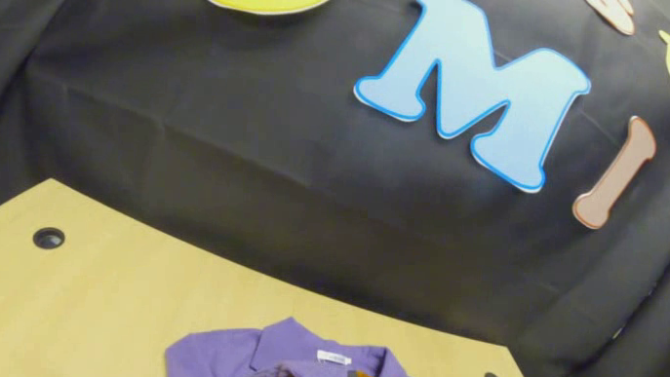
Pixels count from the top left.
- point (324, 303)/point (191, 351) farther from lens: point (324, 303)
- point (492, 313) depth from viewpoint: 62cm
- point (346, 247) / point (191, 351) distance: 36cm
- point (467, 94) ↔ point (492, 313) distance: 56cm
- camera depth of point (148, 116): 53cm
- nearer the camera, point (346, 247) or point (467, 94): point (467, 94)
